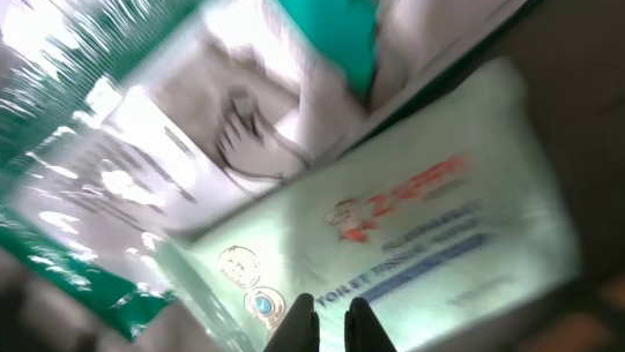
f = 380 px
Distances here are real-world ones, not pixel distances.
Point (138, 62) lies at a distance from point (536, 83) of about 0.13 m.
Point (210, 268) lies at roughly 0.13 m from the camera.
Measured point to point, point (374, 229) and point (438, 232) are 0.02 m apart.
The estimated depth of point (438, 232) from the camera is 0.13 m.
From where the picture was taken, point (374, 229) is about 0.13 m away.
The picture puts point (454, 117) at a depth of 0.12 m.
